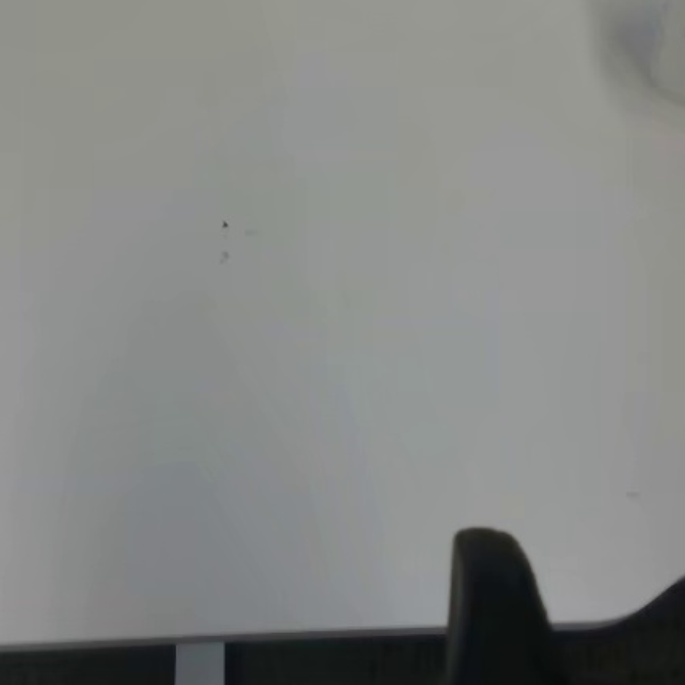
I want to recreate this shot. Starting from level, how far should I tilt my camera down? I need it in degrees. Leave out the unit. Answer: 61
